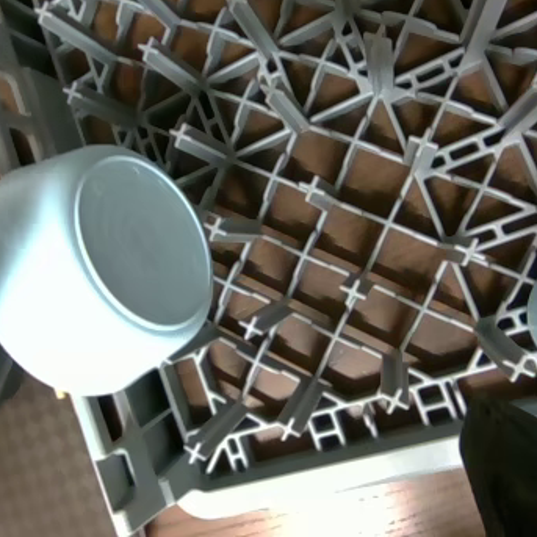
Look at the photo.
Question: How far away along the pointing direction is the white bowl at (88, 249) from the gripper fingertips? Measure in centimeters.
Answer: 10.4

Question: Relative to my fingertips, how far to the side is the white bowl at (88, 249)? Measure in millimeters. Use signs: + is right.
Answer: -44

